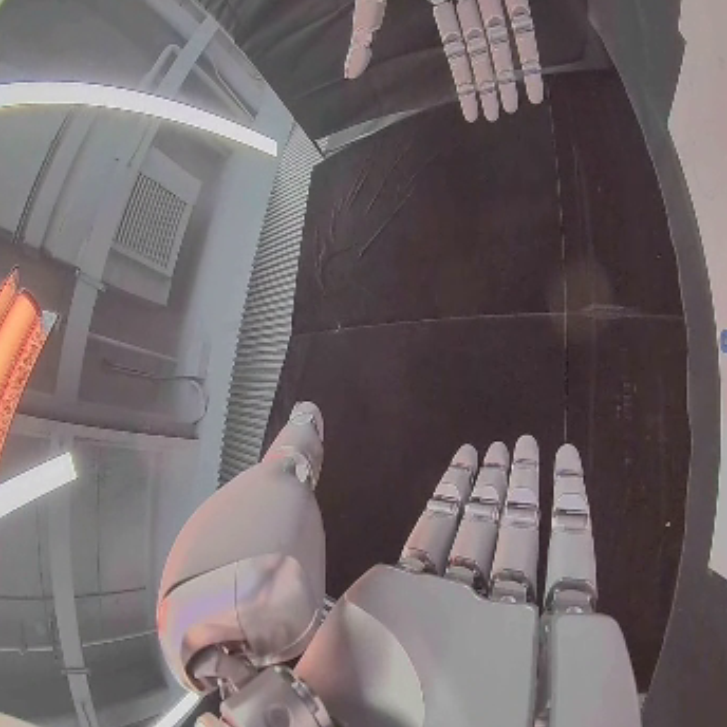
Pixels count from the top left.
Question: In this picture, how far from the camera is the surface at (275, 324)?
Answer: Its depth is about 1.27 m.

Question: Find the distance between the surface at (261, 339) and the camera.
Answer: The surface at (261, 339) sits about 1.31 m away.

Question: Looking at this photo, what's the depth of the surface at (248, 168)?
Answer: About 1.82 m from the camera.

